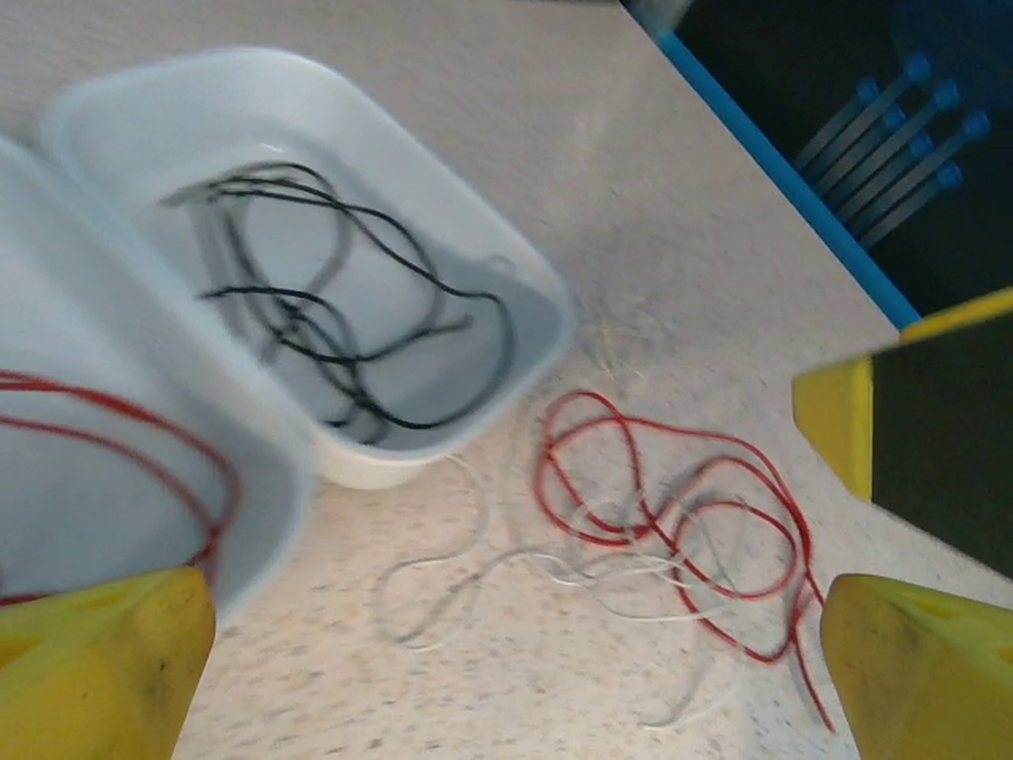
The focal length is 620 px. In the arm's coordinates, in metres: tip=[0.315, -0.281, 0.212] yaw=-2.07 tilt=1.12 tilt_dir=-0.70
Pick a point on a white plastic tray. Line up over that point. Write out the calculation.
White plastic tray: pixel (146, 133)
Where the gripper would land: (327, 723)
Gap right in the picture: about -0.143 m
Gap up in the picture: about 0.257 m
Picture right, in the arm's axes = (cos(yaw), sin(yaw)) = (cos(-2.07), sin(-2.07)) = (-0.479, -0.878)
Picture up, in the arm's axes = (-sin(yaw), cos(yaw)) = (0.878, -0.479)
Move = gap right * picture right + gap up * picture up = -0.143 * (-0.479, -0.878) + 0.257 * (0.878, -0.479) = (0.294, 0.002) m
Target = tip + move = (0.315, -0.281) + (0.294, 0.002) = (0.609, -0.279) m
Length of the move = sqrt(0.294^2 + 0.002^2) = 0.294 m
Already lined up (within 0.02 m)? 0.294 >= 0.02, so no
